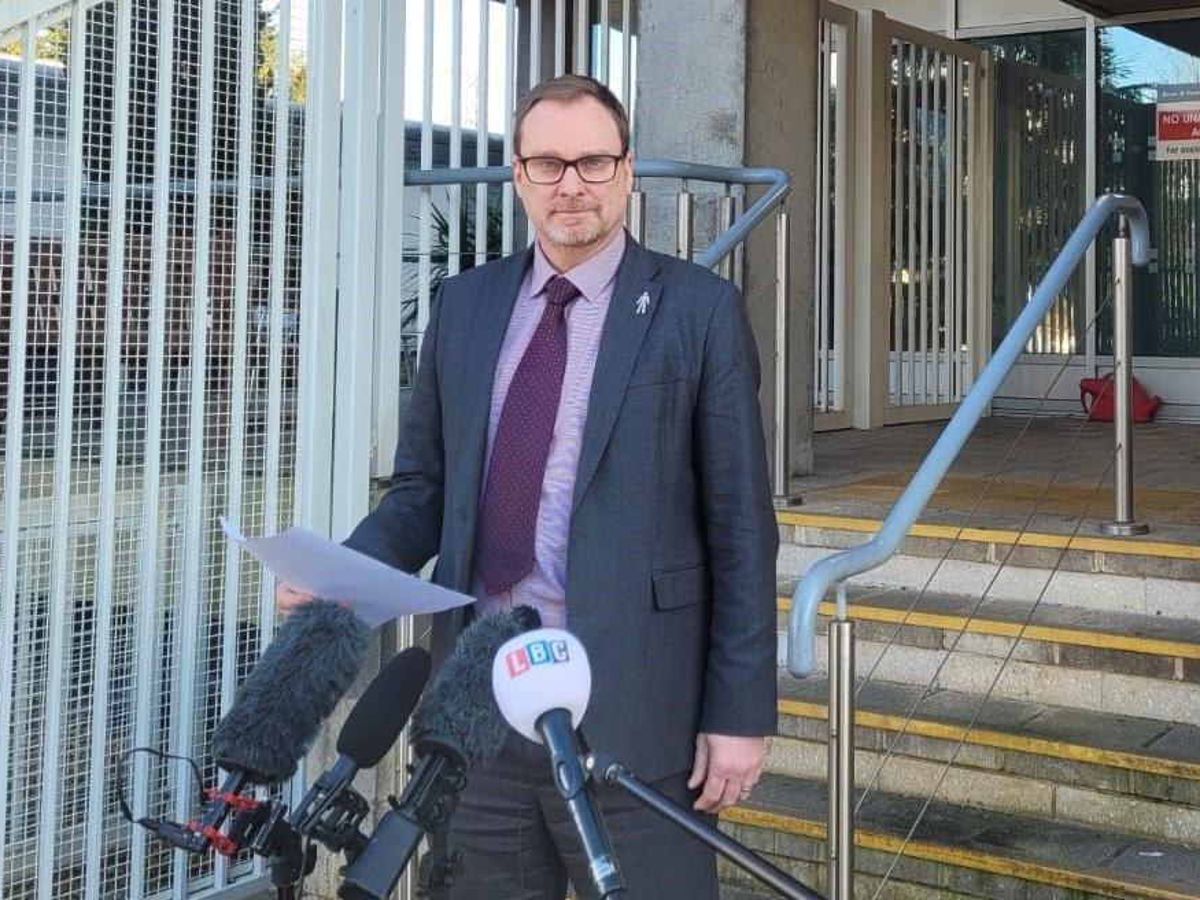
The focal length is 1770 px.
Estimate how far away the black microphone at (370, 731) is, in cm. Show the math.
Edge pixels: (421, 647), (307, 835)
Actual size across the view ≈ 22.9 cm
Size in pixels = √((421 − 307)² + (835 − 647)²) = 220 px
Depth = focal length × actual size ÷ size in pixels = 1770 × 22.9 ÷ 220 = 184.2 cm
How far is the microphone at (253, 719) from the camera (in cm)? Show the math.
Edge pixels: (317, 600), (194, 854)
Actual size across the view ≈ 29.6 cm
Size in pixels = √((317 − 194)² + (854 − 600)²) = 282 px
Depth = focal length × actual size ÷ size in pixels = 1770 × 29.6 ÷ 282 = 185.8 cm
